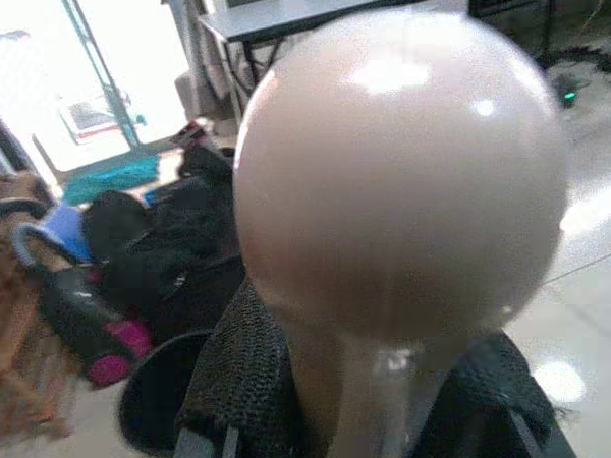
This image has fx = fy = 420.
[INFO] sensor-to-surface at 47,379 distance: 40.5 in
[INFO] depth to the surface at 227,323: 3.1 in
[INFO] the surface at 510,361 depth (from camera): 2.6 in
[INFO] est. distance the surface at 240,43 to the surface at 47,379: 38.0 in
[INFO] distance from camera to the surface at 28,189: 44.9 in
[INFO] sensor-to-surface at 240,43 distance: 40.7 in
